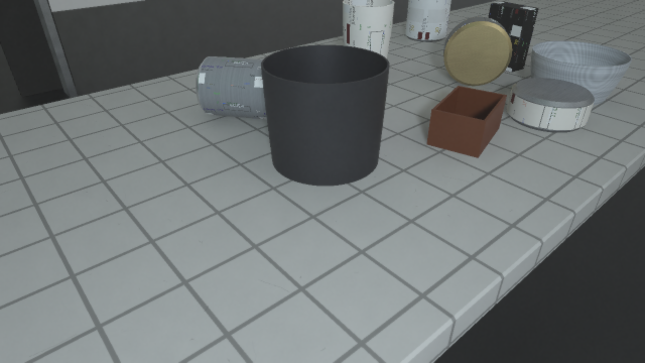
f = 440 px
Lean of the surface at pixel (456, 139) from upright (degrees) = 0
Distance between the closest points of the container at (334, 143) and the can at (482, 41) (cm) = 21
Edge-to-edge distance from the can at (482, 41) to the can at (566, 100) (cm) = 5
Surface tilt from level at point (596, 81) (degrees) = 79
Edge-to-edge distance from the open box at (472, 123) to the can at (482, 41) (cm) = 11
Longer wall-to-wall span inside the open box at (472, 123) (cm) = 8
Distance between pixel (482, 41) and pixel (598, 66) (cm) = 16
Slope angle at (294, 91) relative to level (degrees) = 89
